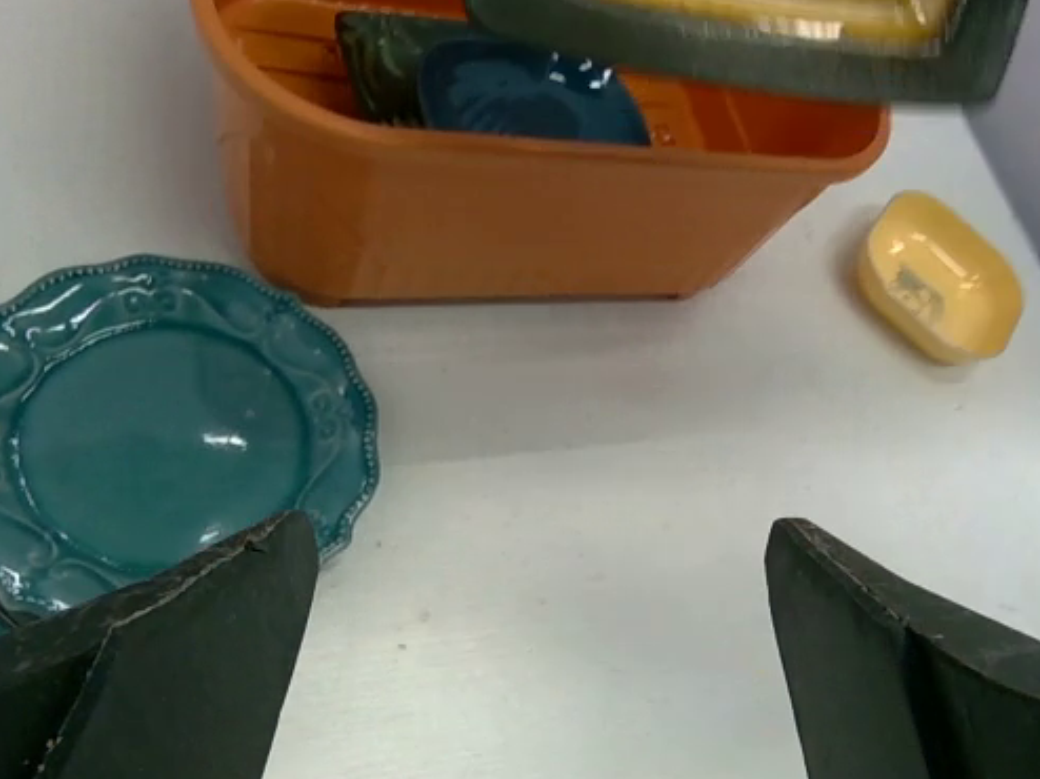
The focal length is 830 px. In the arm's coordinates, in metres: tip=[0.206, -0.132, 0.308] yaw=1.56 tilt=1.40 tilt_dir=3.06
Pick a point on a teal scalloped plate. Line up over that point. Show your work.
Teal scalloped plate: at (150, 403)
Where the gripper would land: (316, 753)
Gap right in the image ≈ -0.109 m
Gap up in the image ≈ 0.161 m
Image right, in the arm's axes = (cos(yaw), sin(yaw)) = (cos(1.56), sin(1.56)) = (0.011, 1.000)
Image up, in the arm's axes = (-sin(yaw), cos(yaw)) = (-1.000, 0.011)
Move = gap right × image right + gap up × image up = -0.109 × (0.011, 1.000) + 0.161 × (-1.000, 0.011) = (-0.162, -0.107) m
Target = tip + move = (0.206, -0.132) + (-0.162, -0.107) = (0.044, -0.239) m
Length of the move = √((-0.162)² + (-0.107)²) = 0.194 m
Lined up already (within 0.02 m)? 0.194 ≥ 0.02, so no
